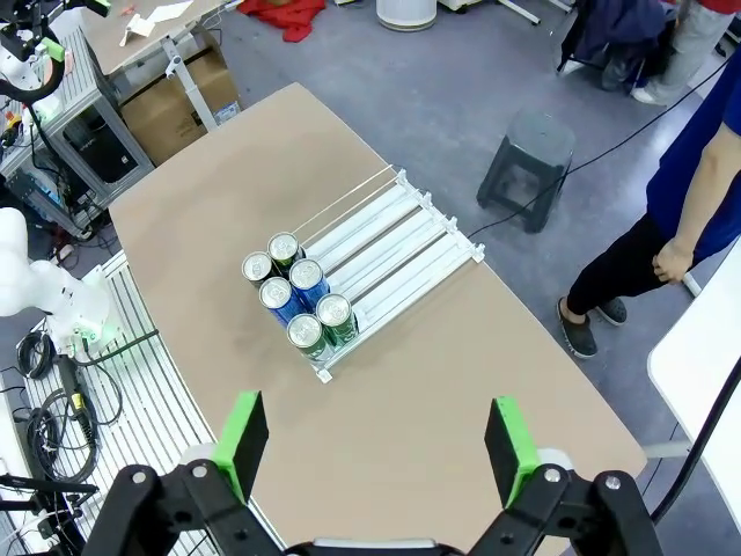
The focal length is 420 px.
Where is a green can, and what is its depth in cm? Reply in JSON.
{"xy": [336, 313], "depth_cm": 60.9}
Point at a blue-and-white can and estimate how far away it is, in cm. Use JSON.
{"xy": [307, 277], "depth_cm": 63.2}
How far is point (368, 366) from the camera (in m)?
0.718
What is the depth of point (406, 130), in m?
2.023
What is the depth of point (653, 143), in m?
1.955
